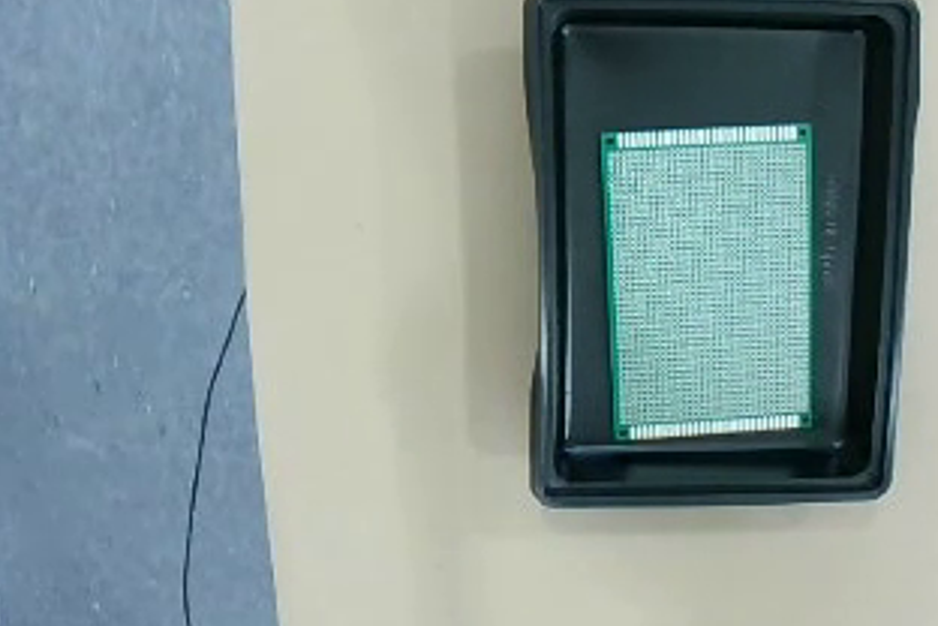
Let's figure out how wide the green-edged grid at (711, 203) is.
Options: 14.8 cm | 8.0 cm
8.0 cm
